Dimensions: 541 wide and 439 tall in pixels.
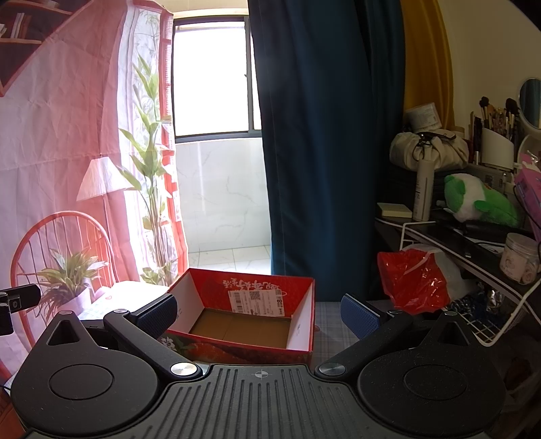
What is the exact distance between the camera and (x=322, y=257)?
65.2 cm

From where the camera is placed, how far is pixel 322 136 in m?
0.526

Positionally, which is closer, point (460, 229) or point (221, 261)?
point (460, 229)

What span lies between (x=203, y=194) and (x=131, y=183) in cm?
132.5

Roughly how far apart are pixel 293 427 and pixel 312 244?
0.626m

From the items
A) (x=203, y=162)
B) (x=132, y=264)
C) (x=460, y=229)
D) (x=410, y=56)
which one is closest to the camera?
(x=460, y=229)

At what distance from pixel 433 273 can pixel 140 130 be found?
103.8cm

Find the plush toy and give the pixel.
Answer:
(479, 203)

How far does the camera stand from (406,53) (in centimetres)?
55.7

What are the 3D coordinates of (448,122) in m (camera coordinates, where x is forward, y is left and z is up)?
(0.601, -0.634, 0.380)

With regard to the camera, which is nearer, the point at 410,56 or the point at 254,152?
the point at 410,56

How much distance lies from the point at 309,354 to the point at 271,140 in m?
0.473

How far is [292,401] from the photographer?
4.6 centimetres

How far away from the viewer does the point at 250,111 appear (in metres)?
2.076

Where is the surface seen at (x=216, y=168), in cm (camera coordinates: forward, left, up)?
(209.8, 35.5, 58.1)

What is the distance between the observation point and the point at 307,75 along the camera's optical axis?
481mm

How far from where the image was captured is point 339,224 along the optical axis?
1.932 feet

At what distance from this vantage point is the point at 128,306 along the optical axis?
0.645 metres
